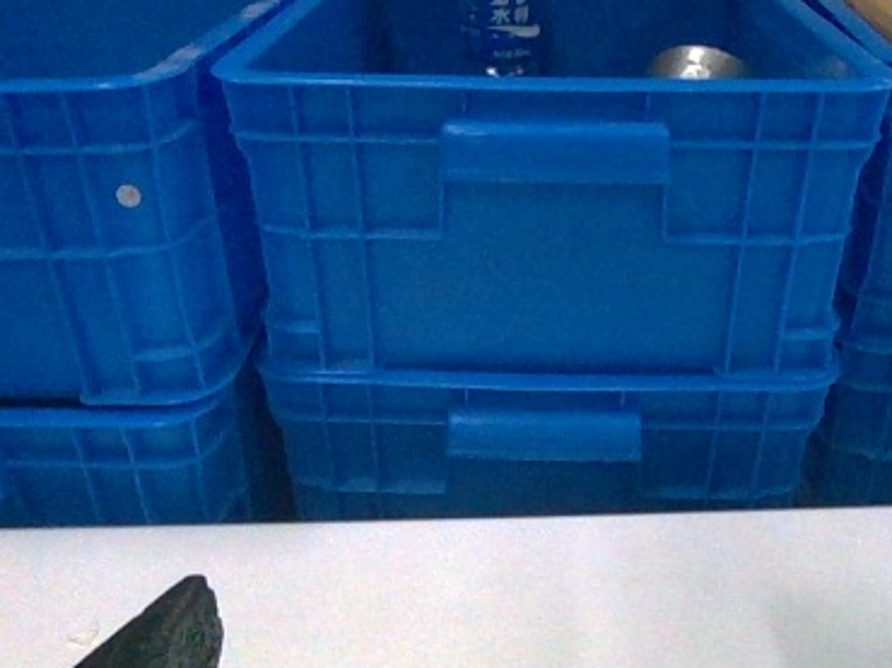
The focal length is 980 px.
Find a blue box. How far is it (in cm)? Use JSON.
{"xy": [599, 218], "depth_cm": 47.2}
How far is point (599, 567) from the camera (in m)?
0.47
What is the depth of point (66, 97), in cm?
40.5
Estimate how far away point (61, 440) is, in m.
0.49
